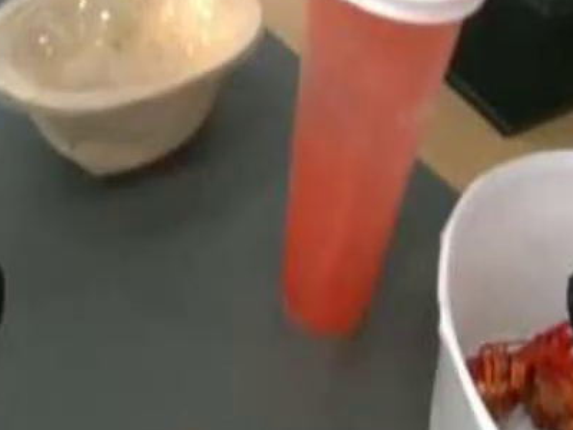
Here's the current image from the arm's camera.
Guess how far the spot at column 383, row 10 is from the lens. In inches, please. 12.1 in
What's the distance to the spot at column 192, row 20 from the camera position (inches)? 21.8 in
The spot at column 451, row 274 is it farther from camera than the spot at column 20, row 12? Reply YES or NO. NO
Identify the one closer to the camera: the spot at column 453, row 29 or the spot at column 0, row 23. the spot at column 453, row 29
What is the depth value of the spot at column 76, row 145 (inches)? 17.8 in
